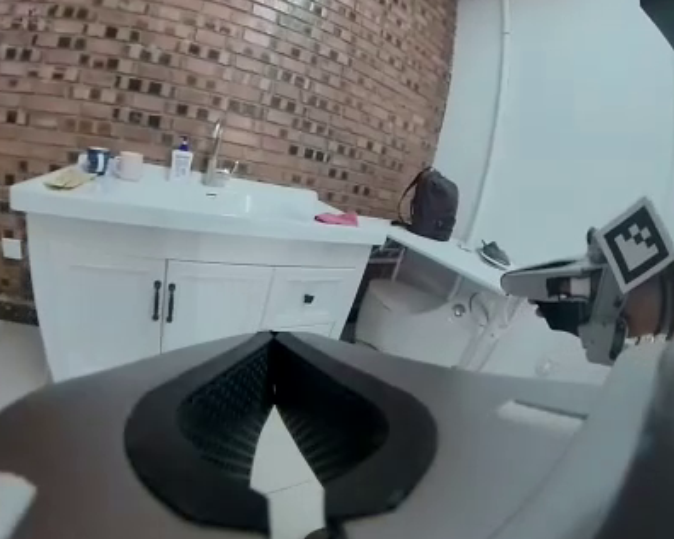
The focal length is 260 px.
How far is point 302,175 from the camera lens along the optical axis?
113.9 centimetres

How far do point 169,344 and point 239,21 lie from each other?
1188 mm

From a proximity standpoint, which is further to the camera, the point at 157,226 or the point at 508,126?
the point at 508,126

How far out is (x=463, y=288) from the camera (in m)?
1.584

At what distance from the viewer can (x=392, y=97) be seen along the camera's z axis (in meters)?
1.251

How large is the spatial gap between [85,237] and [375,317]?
4.025 feet

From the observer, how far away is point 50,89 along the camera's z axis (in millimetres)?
379

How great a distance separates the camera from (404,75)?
4.063ft

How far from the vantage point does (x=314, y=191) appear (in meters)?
1.216

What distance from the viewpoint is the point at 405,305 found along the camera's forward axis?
1.264 meters

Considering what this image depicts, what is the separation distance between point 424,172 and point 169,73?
47.59 inches

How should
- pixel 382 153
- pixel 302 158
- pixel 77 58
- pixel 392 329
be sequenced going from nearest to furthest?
pixel 77 58, pixel 302 158, pixel 392 329, pixel 382 153

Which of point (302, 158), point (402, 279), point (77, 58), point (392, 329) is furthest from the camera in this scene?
point (402, 279)

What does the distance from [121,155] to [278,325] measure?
771 millimetres

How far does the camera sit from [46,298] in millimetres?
386

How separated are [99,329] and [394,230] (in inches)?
47.20

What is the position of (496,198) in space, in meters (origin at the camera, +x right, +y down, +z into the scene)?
(0.940, -0.371, 1.412)

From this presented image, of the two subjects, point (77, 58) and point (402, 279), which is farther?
point (402, 279)

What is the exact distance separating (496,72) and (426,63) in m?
0.457

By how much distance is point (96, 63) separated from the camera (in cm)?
43.8

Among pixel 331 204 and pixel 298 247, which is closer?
pixel 298 247

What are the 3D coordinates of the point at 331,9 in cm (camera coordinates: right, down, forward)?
(4.5, -117.3, 82.4)

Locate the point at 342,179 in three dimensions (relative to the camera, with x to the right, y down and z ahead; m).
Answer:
(0.042, -0.462, 1.291)
